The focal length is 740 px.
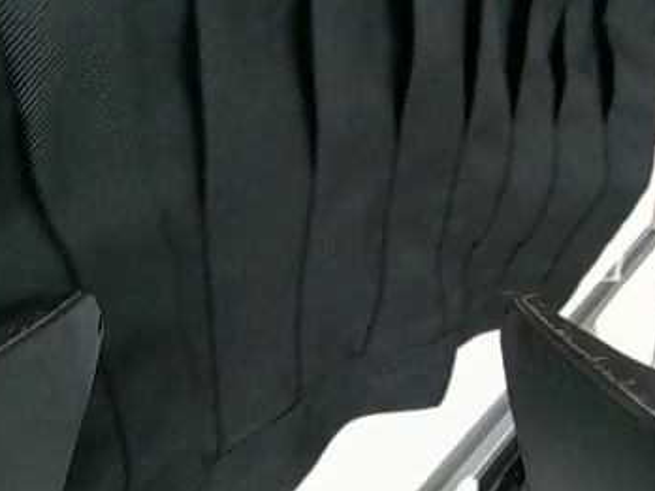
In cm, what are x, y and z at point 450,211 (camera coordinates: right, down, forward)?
(5.0, -1.4, 30.2)

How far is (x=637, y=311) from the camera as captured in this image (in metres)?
0.691

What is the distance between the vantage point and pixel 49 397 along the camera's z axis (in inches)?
4.94

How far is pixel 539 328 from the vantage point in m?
0.126

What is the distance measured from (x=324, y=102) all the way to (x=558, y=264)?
0.747ft

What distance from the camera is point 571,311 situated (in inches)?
21.48

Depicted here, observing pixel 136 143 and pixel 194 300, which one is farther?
pixel 194 300

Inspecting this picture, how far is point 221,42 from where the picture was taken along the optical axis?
0.182 meters

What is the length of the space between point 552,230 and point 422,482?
15.4 cm

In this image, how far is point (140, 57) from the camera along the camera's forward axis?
0.165 metres

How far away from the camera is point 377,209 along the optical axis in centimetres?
26.3

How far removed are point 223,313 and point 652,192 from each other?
53.8cm

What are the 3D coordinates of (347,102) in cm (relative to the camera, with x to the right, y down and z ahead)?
(0.6, -4.4, 22.9)

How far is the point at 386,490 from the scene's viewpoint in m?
0.370

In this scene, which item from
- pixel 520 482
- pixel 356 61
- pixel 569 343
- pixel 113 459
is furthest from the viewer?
pixel 520 482

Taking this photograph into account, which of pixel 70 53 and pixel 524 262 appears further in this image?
pixel 524 262

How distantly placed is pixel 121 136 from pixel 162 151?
14 mm

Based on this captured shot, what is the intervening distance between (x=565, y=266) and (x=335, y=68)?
0.238 m

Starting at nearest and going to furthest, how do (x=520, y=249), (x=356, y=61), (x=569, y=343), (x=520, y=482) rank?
(x=569, y=343) < (x=356, y=61) < (x=520, y=249) < (x=520, y=482)

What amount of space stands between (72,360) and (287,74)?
0.105 meters

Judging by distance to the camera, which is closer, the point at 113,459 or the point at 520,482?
the point at 113,459

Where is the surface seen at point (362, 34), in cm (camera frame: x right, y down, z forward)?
(1.1, -6.5, 22.6)

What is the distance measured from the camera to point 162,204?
185 millimetres
